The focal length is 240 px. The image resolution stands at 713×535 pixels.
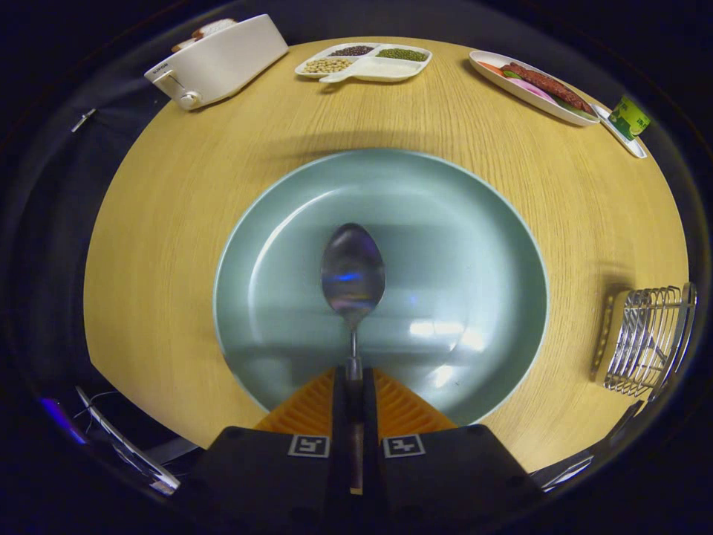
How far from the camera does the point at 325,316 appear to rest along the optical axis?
150mm

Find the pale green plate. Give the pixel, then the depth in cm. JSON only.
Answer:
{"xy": [470, 223], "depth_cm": 14.6}

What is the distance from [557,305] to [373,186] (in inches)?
6.59

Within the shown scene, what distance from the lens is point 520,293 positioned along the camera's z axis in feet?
0.418

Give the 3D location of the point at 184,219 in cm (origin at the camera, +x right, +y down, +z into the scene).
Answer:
(-16.2, -5.4, 18.4)

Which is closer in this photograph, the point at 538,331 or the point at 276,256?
the point at 538,331

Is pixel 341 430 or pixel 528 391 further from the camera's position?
pixel 528 391

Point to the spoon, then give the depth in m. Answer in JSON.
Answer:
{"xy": [352, 276], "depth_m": 0.136}

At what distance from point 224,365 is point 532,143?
35.5 centimetres

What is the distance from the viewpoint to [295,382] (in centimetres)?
14.0

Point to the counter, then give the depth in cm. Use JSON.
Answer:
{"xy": [188, 186], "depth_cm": 19.2}

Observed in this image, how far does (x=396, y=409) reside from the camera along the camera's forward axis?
9.0 cm

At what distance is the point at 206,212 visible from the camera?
0.181 metres

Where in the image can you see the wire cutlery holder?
(648, 337)

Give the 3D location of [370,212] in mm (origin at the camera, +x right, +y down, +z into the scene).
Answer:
(9, -42, 156)

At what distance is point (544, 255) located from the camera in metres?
0.140

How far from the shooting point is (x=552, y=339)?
0.129m

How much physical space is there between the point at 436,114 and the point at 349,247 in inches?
6.71

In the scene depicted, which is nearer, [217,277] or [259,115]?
[217,277]

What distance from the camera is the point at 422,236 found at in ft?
0.493

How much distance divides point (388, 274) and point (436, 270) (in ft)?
0.100
